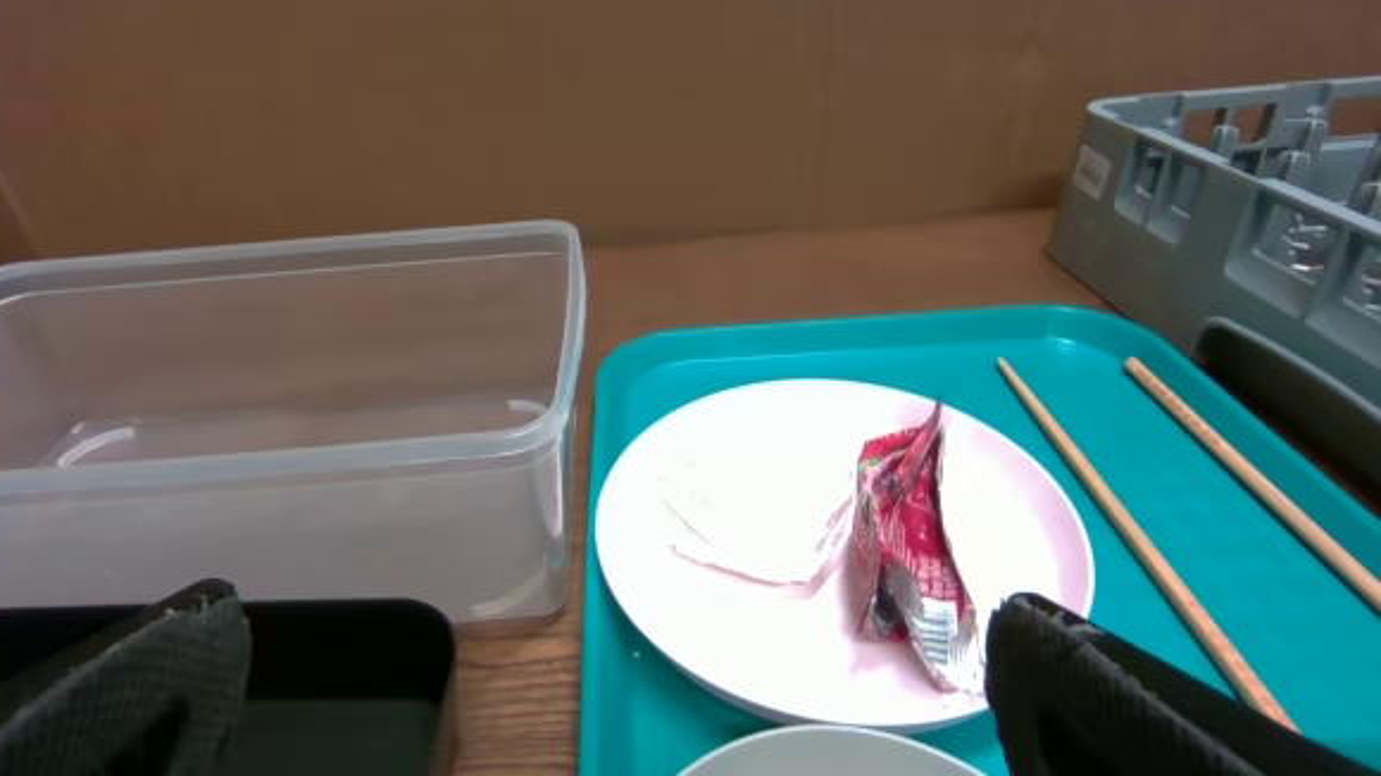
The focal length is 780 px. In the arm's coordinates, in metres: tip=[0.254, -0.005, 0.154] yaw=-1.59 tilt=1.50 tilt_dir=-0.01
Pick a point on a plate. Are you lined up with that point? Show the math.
Plate: pixel (758, 636)
Going straight down, the gripper lands: below the picture
Offset right in the picture ≈ 0.040 m
Offset up in the picture ≈ 0.123 m
Picture right, in the arm's axes = (cos(yaw), sin(yaw)) = (cos(-1.59), sin(-1.59)) = (-0.019, -1.000)
Picture up, in the arm's axes = (-sin(yaw), cos(yaw)) = (1.000, -0.019)
Move = offset right * picture right + offset up * picture up = 0.040 * (-0.019, -1.000) + 0.123 * (1.000, -0.019) = (0.122, -0.042) m
Target = tip + move = (0.254, -0.005) + (0.122, -0.042) = (0.376, -0.047) m
Distance to move = sqrt(0.122^2 + (-0.042)^2) = 0.129 m
Lined up (within 0.02 m)? 0.129 >= 0.02, so no
